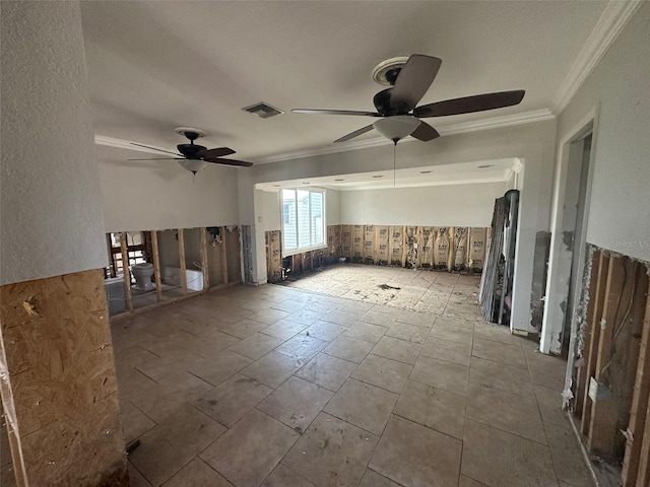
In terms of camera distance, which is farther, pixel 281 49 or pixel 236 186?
pixel 236 186

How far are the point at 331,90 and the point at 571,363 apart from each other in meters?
2.95

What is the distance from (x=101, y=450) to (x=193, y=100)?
2.65 meters

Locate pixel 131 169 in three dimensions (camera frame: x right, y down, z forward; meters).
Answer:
(-2.96, -1.13, 3.88)

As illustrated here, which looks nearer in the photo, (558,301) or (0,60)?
(0,60)

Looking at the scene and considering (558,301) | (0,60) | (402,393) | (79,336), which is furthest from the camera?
(558,301)

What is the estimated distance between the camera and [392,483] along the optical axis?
1.46 metres

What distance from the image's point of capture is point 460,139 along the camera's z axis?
3221 millimetres

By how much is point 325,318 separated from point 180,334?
196 cm

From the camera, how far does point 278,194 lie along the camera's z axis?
6039 mm

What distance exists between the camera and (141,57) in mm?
1740

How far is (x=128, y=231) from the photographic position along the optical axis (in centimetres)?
392

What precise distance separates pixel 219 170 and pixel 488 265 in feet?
16.9

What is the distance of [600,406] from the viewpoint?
159 cm

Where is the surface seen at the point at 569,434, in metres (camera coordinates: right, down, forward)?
(1.70, 1.34, 1.77)

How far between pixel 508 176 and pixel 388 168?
3.09 meters

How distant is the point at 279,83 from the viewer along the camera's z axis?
2.09m

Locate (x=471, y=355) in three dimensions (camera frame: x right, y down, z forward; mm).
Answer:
(1597, 1221, 2762)

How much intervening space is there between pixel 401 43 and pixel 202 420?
2.99 meters

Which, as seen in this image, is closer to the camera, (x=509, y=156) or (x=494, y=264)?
(x=509, y=156)

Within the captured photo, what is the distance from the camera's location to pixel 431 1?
131 cm

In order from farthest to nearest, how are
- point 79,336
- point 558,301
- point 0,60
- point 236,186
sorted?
point 236,186 → point 558,301 → point 79,336 → point 0,60

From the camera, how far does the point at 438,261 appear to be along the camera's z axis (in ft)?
23.3
